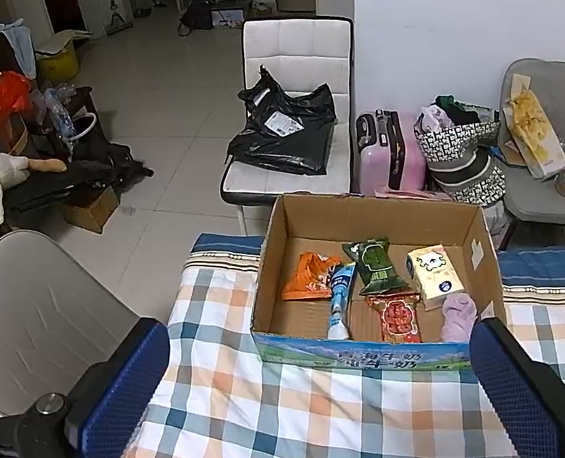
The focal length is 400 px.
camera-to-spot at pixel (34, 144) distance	1.8 m
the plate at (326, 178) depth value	No plate in view
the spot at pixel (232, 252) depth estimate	0.7 m
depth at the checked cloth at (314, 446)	0.5 m
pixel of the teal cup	Not in frame
